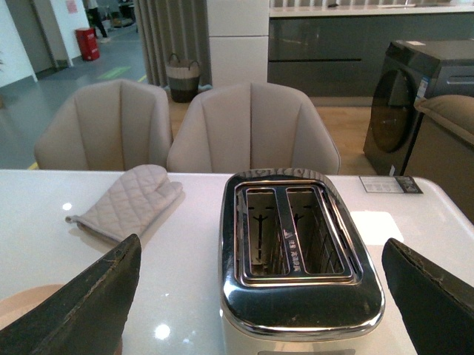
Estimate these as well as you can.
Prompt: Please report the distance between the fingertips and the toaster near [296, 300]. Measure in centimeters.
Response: About 18.3cm from the toaster.

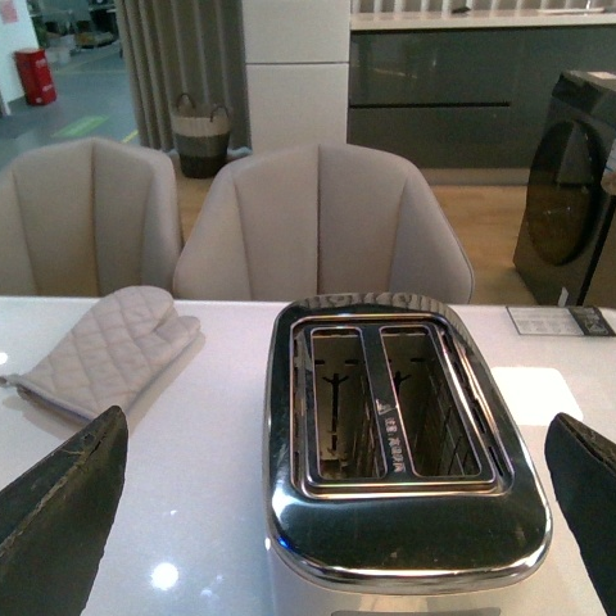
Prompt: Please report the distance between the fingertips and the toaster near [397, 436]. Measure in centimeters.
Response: About 21.6cm from the toaster near [397, 436].

